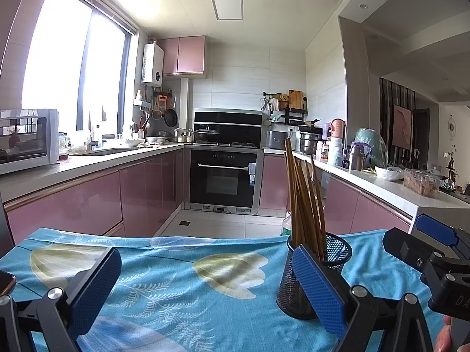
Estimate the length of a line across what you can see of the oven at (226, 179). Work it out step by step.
Actual span ≈ 81.5 cm
Endpoints: (190, 176), (260, 182)
Span in pixels = √((260 − 190)² + (182 − 176)²) = 70 px
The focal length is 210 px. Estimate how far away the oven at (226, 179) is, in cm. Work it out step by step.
Depth = focal length × actual span ÷ span in pixels = 210 × 81.5 ÷ 70 = 244.5 cm
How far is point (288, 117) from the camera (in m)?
2.64
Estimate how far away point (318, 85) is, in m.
2.06
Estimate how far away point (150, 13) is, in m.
1.70
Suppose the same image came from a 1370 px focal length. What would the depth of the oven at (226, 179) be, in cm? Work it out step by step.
Depth = focal length × actual span ÷ span in pixels = 1370 × 81.5 ÷ 70 = 1595.1 cm
